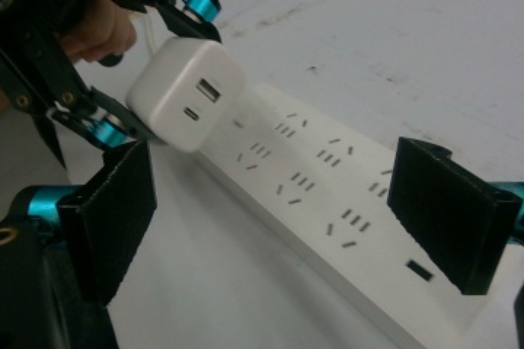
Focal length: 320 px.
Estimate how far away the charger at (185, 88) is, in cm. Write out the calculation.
Physical span ≈ 4.9 cm
Edges: (153, 131), (220, 44)
Span in the image = √((220 - 153)² + (131 - 44)²) = 110 px
Depth = focal length · physical span / span in the image = 320 · 4.9 / 110 = 14.3 cm
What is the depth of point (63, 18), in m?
0.17
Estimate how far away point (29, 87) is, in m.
0.15
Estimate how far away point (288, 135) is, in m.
0.23
